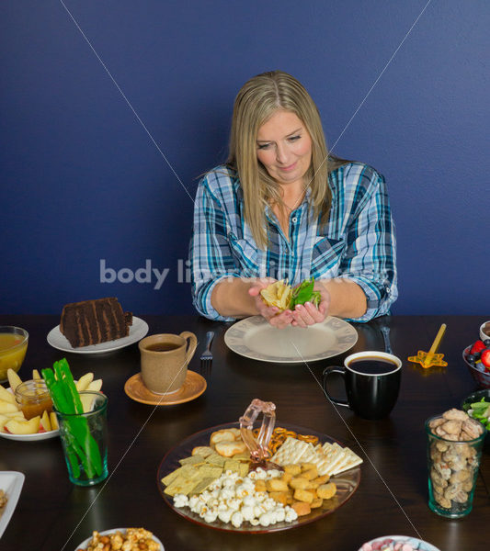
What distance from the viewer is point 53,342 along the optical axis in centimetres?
159

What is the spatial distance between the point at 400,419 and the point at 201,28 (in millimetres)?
1922

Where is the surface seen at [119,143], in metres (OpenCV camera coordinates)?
(-0.56, -0.59, 2.70)

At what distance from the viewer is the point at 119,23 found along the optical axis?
8.30 feet

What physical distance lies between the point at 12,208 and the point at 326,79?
5.12 ft

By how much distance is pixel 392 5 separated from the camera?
242 cm

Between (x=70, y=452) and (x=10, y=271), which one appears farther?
(x=10, y=271)

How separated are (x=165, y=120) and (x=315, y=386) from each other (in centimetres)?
169

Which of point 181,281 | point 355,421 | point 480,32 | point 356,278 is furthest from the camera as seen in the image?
point 181,281

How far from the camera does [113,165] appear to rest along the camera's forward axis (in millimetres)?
2734

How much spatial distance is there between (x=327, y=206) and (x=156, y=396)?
1.05 m

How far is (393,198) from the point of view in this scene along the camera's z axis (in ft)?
8.73

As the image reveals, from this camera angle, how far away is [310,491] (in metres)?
0.93

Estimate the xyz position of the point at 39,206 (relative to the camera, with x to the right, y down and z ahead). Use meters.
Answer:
(-0.96, -0.33, 2.83)

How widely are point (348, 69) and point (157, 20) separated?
822 mm

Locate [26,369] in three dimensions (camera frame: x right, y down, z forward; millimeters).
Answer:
(-533, 229, 1467)

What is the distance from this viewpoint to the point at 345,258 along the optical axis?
205 cm

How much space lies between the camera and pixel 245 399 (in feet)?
4.20

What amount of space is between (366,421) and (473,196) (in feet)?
5.79

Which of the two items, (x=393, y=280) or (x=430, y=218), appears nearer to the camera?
(x=393, y=280)

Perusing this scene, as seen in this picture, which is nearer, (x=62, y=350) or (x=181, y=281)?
(x=62, y=350)

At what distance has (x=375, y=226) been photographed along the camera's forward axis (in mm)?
2012

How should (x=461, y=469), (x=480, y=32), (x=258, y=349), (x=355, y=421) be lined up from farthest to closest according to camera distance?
(x=480, y=32) > (x=258, y=349) > (x=355, y=421) > (x=461, y=469)
